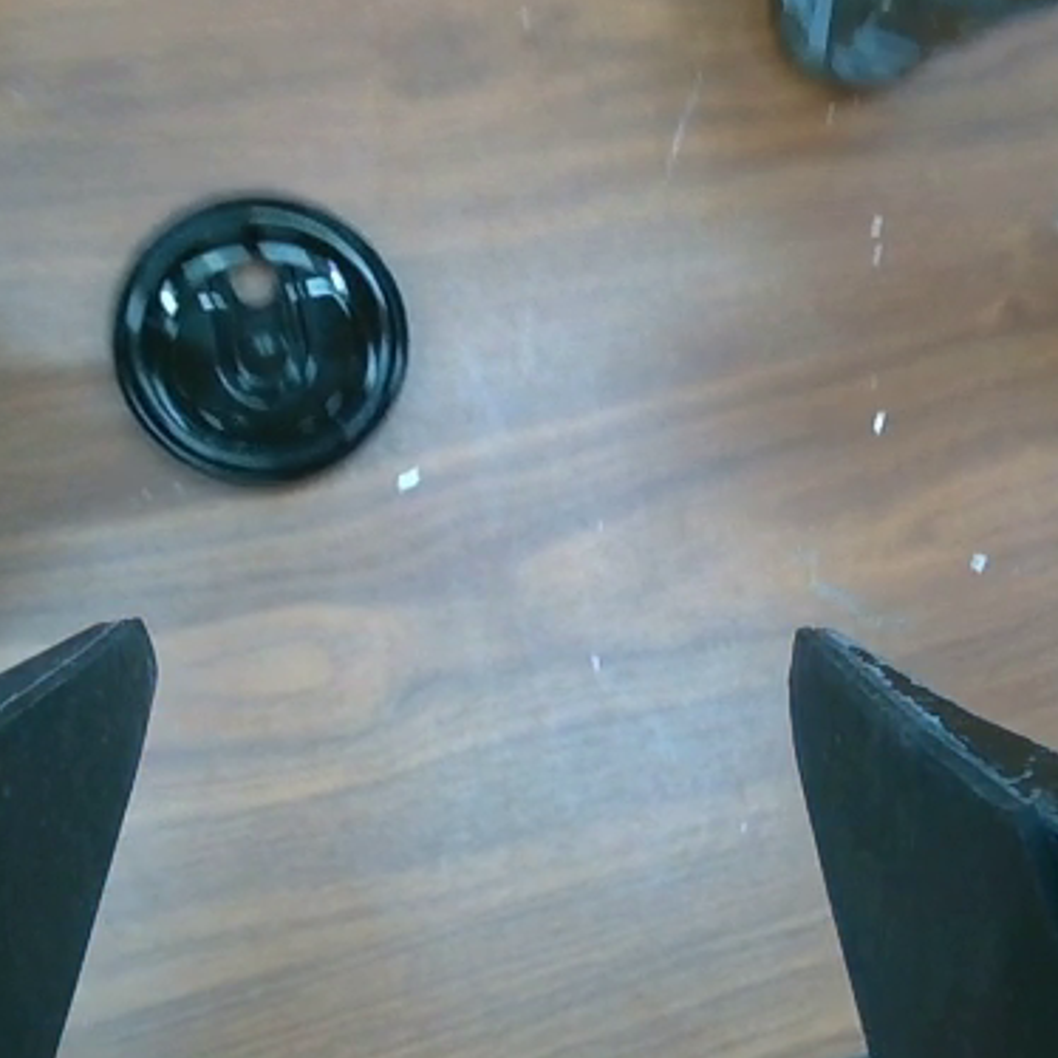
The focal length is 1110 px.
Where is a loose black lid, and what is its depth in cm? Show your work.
Pixel: (261, 338)
Edge pixels: (111, 339), (405, 339)
Span in the image = 405 - 111 = 294 px
Real span ≈ 8.8 cm
Distance = focal length · real span / span in the image = 1110 · 8.8 / 294 = 33.2 cm
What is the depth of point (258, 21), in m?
0.369
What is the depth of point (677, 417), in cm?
38.9
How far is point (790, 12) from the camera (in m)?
0.384
